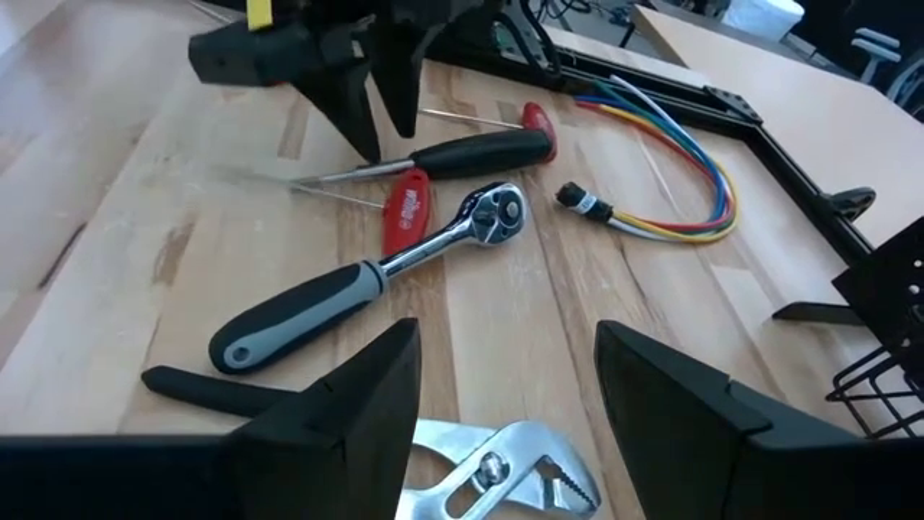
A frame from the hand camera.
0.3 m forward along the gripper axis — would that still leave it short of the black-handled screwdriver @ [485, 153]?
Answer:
nope
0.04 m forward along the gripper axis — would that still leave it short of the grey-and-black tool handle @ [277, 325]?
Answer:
yep
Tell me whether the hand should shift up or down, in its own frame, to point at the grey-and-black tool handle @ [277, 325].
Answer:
down
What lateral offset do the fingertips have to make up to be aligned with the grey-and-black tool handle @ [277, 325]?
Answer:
left: 0.092 m
